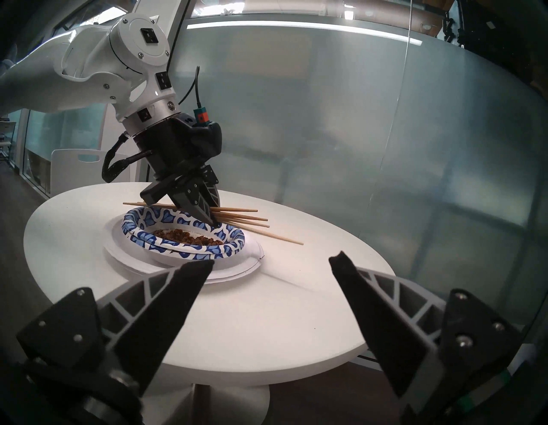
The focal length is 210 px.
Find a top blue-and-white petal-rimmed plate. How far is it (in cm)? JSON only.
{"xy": [141, 220], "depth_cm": 31.1}
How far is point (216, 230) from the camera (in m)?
0.383
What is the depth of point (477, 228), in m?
0.795
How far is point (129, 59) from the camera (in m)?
0.184
